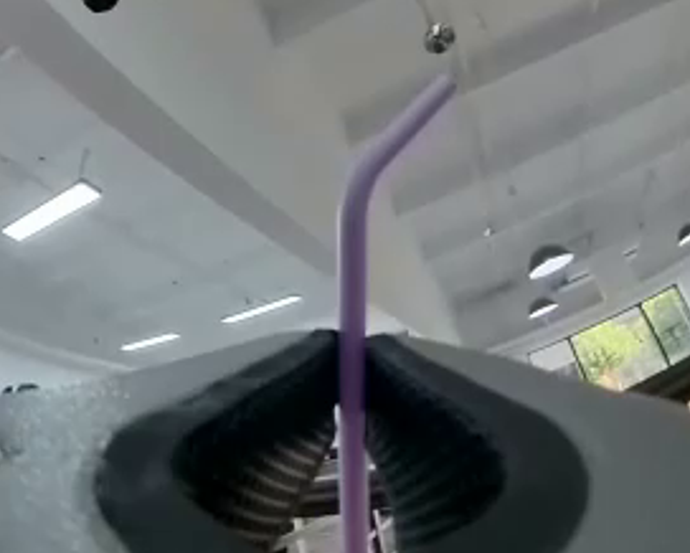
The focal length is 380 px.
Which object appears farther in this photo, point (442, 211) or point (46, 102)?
point (442, 211)

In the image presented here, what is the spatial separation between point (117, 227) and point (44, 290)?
2.243 meters

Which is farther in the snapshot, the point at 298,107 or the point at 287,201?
the point at 298,107

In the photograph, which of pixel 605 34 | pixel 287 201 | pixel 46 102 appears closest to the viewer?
pixel 287 201

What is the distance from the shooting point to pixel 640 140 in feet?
14.420

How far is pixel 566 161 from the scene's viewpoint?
4524 millimetres

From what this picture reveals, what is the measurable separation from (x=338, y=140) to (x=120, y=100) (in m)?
2.526

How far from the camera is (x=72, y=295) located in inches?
210.92

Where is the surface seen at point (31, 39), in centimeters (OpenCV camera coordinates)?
(-100.0, -65.6, 84.0)

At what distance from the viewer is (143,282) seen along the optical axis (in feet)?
17.766

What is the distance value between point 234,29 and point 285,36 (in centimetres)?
59.4

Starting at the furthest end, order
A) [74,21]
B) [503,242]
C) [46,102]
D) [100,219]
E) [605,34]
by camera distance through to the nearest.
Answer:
1. [503,242]
2. [100,219]
3. [605,34]
4. [46,102]
5. [74,21]

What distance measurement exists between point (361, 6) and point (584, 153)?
12.242ft

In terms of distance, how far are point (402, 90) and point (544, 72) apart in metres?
1.532

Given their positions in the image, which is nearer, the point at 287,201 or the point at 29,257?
the point at 287,201

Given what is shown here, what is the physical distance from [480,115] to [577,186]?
96.05 inches

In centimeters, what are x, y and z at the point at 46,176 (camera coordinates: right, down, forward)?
(-300.5, -80.6, 323.0)

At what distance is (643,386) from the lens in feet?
2.196

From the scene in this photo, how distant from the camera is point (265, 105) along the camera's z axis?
209.1 cm

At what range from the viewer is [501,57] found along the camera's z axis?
3058mm

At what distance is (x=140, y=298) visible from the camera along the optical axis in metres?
5.830

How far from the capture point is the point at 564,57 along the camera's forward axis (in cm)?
310.2

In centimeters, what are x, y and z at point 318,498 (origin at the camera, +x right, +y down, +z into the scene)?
(-5.7, 49.4, 85.8)
